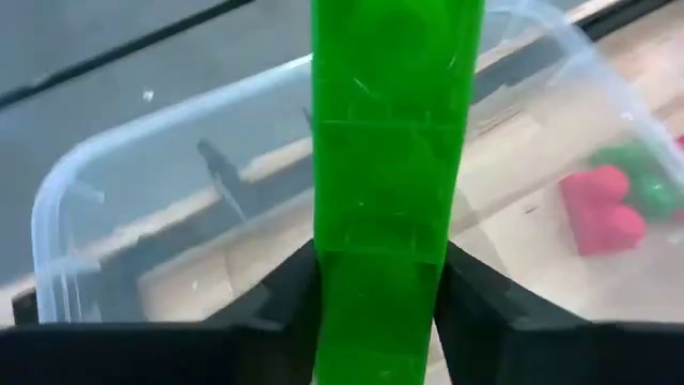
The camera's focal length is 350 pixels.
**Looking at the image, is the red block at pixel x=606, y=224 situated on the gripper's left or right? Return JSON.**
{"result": "right"}

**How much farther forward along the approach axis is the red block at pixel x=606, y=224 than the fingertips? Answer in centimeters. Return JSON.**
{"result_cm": 13}

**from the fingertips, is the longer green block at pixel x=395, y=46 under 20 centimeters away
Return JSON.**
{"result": true}

